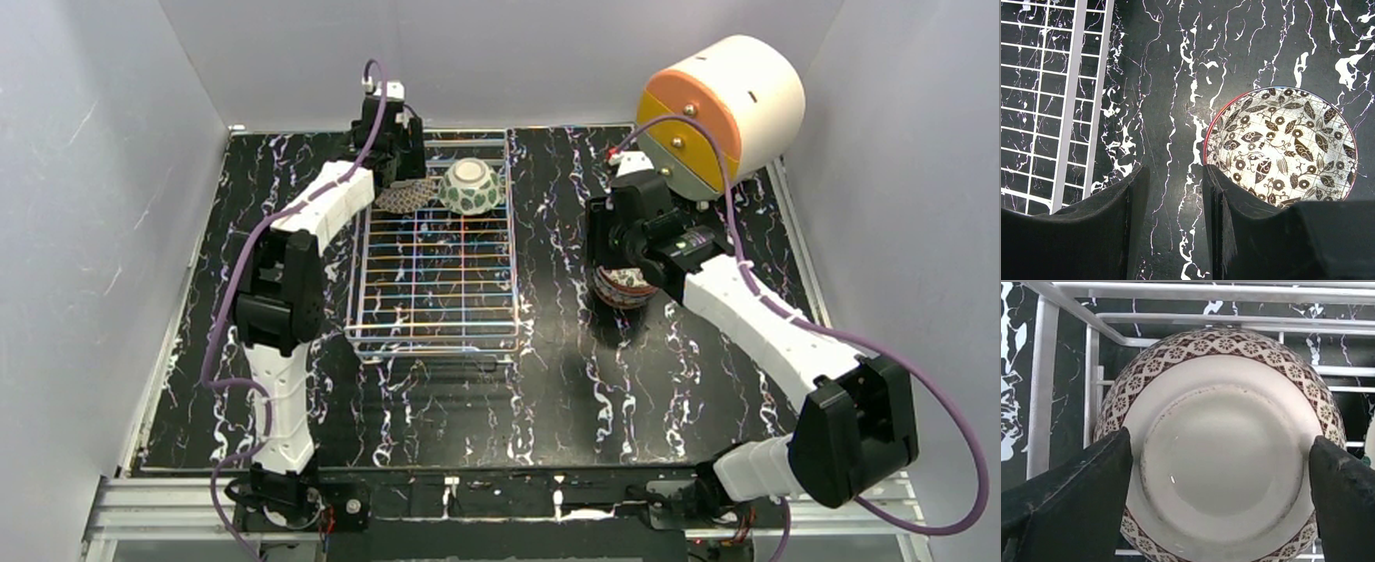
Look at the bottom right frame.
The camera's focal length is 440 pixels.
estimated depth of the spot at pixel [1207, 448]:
14.0 cm
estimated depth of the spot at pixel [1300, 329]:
20.1 cm
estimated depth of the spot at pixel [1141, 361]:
15.2 cm
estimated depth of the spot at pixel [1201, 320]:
23.6 cm
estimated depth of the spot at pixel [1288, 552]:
15.2 cm
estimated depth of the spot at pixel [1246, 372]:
13.9 cm
